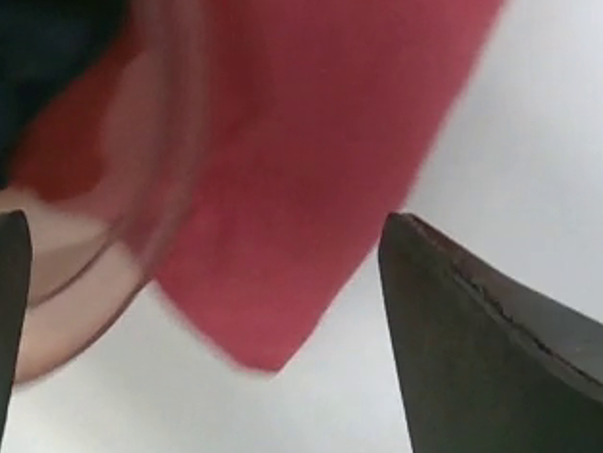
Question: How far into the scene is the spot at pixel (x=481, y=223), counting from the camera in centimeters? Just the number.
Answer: 29.7

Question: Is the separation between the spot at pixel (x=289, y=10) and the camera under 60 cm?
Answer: yes

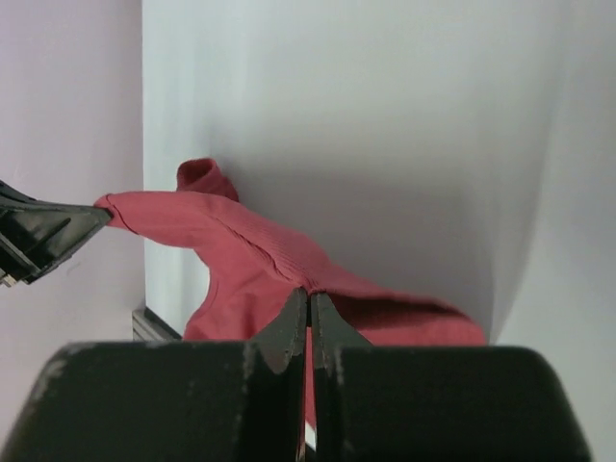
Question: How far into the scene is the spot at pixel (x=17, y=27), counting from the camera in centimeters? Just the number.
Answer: 61.0

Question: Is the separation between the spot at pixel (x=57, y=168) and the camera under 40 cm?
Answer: no

